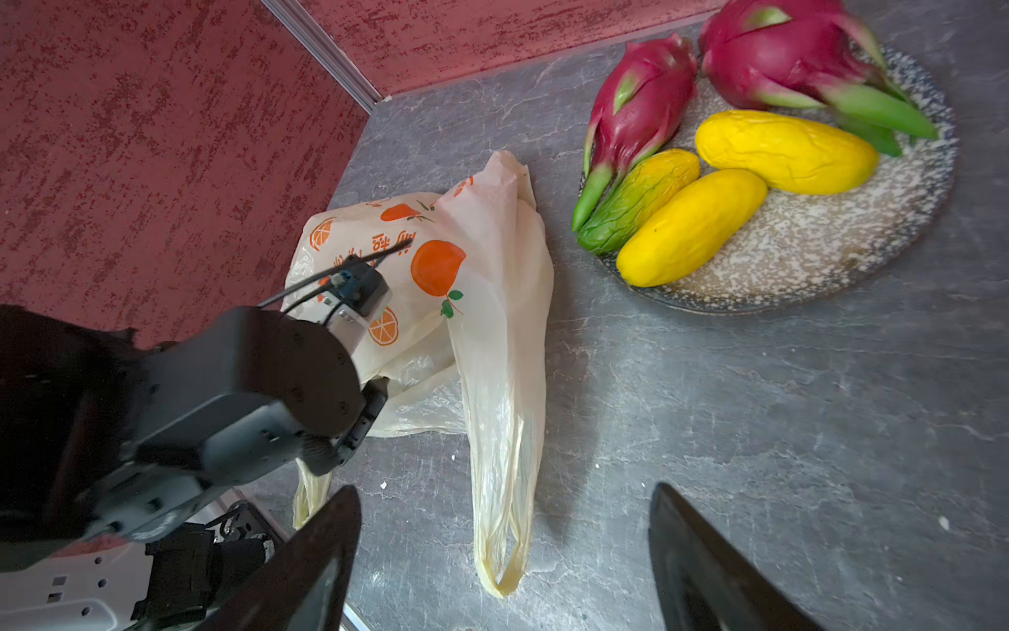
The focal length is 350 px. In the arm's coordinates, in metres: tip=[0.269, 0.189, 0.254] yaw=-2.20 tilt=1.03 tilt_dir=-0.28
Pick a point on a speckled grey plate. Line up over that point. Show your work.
Speckled grey plate: pixel (818, 246)
Where the gripper would land: (650, 507)
Gap right in the image ≈ 0.156 m
Gap up in the image ≈ 0.170 m
Image right, in the arm's axes = (cos(yaw), sin(yaw)) = (cos(-2.20), sin(-2.20)) = (-0.589, -0.808)
Image up, in the arm's axes = (-sin(yaw), cos(yaw)) = (0.808, -0.589)
Move = gap right · image right + gap up · image up = 0.156 · (-0.589, -0.808) + 0.170 · (0.808, -0.589) = (0.045, -0.226) m
Goal = tip + move = (0.269, 0.189) + (0.045, -0.226) = (0.314, -0.037) m
Length of the move = √(0.045² + (-0.226)²) = 0.230 m
Lined up before moving (within 0.02 m)? 0.230 ≥ 0.02, so no
